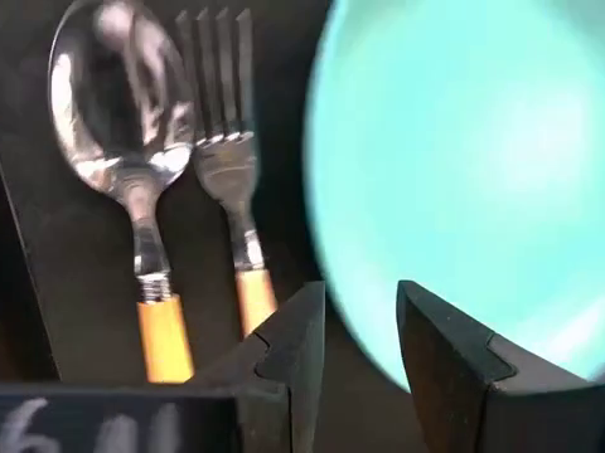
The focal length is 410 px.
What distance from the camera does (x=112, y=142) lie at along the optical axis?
0.143 m

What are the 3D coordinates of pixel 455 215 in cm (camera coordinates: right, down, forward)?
(7.5, -0.5, 19.4)

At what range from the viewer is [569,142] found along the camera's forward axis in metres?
0.217

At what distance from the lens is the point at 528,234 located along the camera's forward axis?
216mm

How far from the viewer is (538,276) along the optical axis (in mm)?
224

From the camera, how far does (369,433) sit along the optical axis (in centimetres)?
20.4

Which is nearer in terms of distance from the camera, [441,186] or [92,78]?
[92,78]

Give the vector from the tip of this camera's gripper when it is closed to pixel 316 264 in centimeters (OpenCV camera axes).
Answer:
(-1.0, -0.3, 6.9)

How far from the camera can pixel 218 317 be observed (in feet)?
0.545

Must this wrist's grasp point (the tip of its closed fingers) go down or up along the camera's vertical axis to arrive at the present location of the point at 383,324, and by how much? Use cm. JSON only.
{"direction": "down", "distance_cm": 2.2}

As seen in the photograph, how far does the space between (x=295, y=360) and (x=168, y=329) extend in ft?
0.333

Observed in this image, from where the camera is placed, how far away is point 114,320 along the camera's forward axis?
15.1 cm

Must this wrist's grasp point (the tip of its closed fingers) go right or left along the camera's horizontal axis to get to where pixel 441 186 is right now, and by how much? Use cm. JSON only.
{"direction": "right", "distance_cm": 4.8}

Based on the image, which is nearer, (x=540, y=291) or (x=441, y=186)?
(x=441, y=186)

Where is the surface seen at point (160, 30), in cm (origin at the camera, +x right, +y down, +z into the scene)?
(-4.8, -6.7, 14.3)

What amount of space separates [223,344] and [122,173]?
7.7cm

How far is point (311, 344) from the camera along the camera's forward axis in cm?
7.7

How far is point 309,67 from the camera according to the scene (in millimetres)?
164

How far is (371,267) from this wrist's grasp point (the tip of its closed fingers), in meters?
0.066

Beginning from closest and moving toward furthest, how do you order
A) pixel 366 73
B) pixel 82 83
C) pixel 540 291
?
pixel 82 83, pixel 366 73, pixel 540 291

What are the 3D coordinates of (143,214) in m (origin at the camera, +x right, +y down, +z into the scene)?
(-0.056, -0.004, 0.148)

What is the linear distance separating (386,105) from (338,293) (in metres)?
0.080

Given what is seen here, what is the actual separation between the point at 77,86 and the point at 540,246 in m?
0.230

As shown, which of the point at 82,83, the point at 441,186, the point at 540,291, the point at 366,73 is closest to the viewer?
the point at 82,83

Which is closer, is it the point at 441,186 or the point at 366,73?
the point at 366,73

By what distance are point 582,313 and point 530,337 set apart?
38mm

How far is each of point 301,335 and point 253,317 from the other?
9.2 cm
